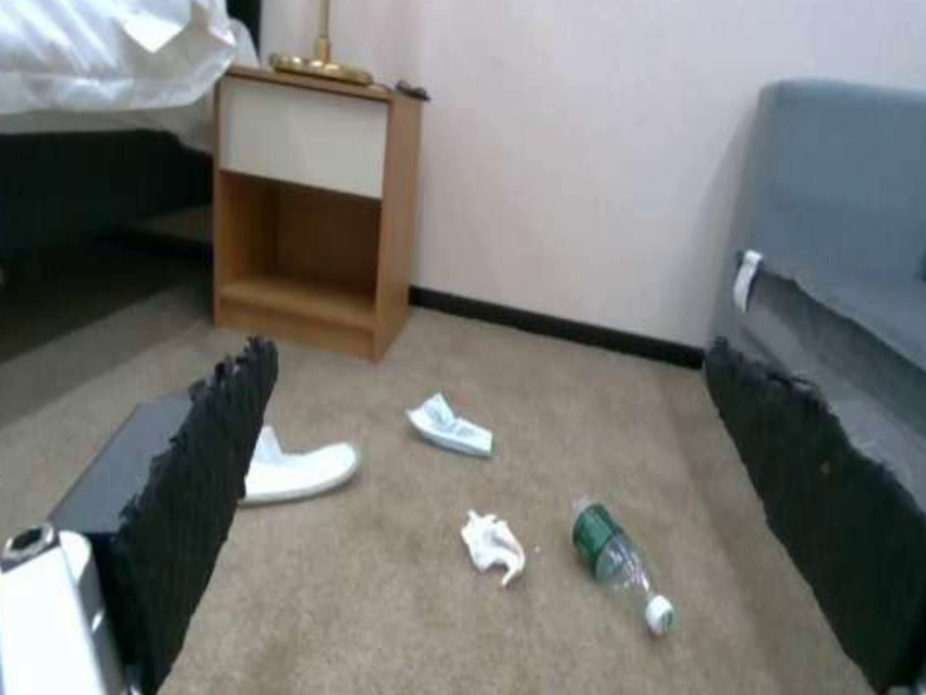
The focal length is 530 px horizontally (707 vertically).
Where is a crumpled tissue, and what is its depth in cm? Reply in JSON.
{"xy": [494, 544], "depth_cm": 73.3}
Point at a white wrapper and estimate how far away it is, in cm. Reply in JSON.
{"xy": [452, 425], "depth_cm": 95.8}
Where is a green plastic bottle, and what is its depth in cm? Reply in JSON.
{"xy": [614, 552], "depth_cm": 69.9}
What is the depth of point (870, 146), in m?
1.158
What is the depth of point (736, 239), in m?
1.328
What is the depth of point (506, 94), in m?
1.414
